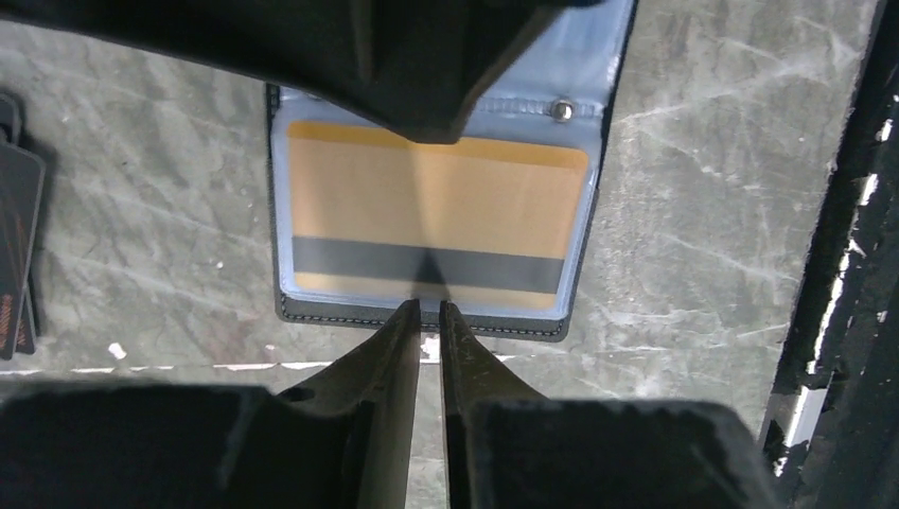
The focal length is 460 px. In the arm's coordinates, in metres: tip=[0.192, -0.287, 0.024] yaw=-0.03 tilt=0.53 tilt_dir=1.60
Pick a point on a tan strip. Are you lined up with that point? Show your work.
Tan strip: pixel (369, 286)
Spot straight below the gripper: (433, 291)
Offset right in the image ≈ -0.020 m
Offset up in the image ≈ 0.006 m
Image right, in the arm's axes = (cos(yaw), sin(yaw)) = (cos(-0.03), sin(-0.03)) = (1.000, -0.030)
Image up, in the arm's axes = (-sin(yaw), cos(yaw)) = (0.030, 1.000)
Move = offset right × image right + offset up × image up = -0.020 × (1.000, -0.030) + 0.006 × (0.030, 1.000) = (-0.020, 0.007) m
Goal = tip + move = (0.192, -0.287) + (-0.020, 0.007) = (0.172, -0.280) m
Length of the move = √((-0.020)² + 0.007²) = 0.021 m
Lined up (within 0.02 m)? 0.021 ≥ 0.02, so no
